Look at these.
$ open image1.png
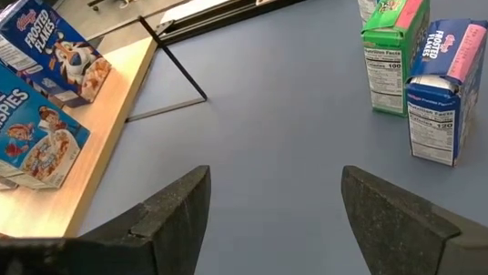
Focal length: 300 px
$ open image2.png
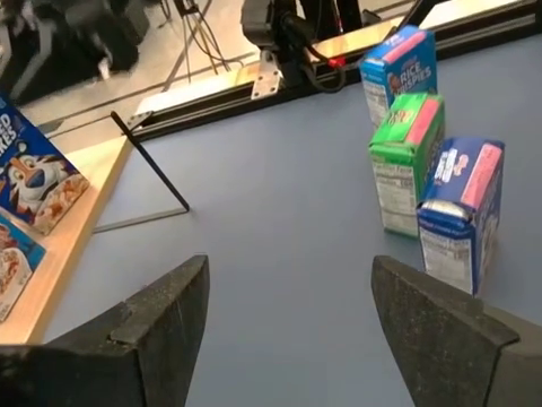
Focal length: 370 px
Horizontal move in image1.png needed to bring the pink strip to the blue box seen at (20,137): left.
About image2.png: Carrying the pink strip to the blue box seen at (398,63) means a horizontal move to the left in the frame.
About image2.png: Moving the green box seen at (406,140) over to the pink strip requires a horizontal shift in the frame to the right.
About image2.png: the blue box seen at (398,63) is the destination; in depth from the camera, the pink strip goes farther
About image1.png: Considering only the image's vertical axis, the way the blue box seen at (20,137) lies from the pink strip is down.
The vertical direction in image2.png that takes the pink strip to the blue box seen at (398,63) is up.
